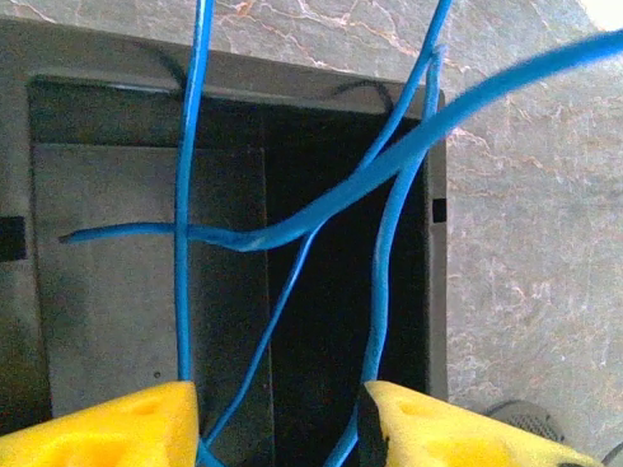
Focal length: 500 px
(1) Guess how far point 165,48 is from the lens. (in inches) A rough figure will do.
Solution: 4
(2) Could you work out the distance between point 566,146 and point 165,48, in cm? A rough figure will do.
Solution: 35
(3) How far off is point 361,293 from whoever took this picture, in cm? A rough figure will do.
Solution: 16
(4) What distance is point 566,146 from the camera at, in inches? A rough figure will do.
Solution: 15
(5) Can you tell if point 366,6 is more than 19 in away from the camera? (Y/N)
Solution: N.
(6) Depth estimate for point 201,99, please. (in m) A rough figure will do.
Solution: 0.10
